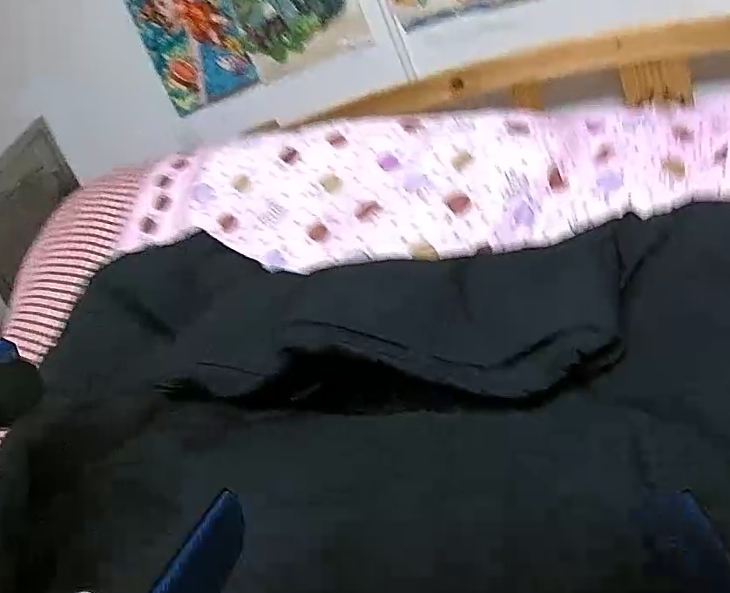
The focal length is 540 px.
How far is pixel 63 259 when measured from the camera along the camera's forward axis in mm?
511

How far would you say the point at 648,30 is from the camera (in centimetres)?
69.1

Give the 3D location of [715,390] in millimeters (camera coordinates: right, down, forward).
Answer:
(121, 31, 157)

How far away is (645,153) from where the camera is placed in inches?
12.86

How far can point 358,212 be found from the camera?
423 mm

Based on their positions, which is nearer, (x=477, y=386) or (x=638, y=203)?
(x=477, y=386)

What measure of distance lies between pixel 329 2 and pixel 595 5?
0.470 m

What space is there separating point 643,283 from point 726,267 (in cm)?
3.8

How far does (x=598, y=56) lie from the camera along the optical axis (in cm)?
75.0

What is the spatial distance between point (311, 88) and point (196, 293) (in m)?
0.789

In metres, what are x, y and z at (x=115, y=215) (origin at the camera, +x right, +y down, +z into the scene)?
(-0.264, -0.087, 0.519)

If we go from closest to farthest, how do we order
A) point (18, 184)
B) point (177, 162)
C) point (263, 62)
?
1. point (177, 162)
2. point (263, 62)
3. point (18, 184)

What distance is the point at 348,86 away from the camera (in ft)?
3.268

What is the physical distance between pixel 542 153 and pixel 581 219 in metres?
0.077

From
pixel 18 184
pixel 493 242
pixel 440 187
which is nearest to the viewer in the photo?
pixel 493 242

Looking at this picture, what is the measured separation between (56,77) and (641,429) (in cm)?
154.1

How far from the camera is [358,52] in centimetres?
94.3

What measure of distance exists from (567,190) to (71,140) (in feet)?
4.707

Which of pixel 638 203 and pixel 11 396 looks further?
pixel 638 203

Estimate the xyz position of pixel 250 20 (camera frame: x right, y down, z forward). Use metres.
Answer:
(-0.245, -0.549, 0.961)

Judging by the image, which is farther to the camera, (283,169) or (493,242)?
(283,169)

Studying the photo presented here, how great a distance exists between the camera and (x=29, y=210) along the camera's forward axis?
1.581 m

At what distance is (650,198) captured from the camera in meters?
0.302
